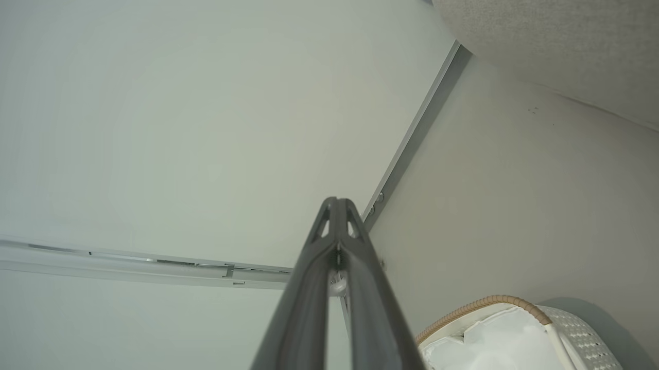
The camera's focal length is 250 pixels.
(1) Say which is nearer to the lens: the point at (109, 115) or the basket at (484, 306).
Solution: The basket at (484, 306)
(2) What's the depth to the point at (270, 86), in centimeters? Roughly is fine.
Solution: About 61 centimeters
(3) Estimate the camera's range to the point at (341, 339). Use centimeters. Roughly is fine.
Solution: About 79 centimeters
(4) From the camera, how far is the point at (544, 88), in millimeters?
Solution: About 469 millimeters
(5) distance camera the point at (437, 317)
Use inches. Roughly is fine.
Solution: About 24 inches
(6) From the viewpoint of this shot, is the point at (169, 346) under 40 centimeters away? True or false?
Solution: False
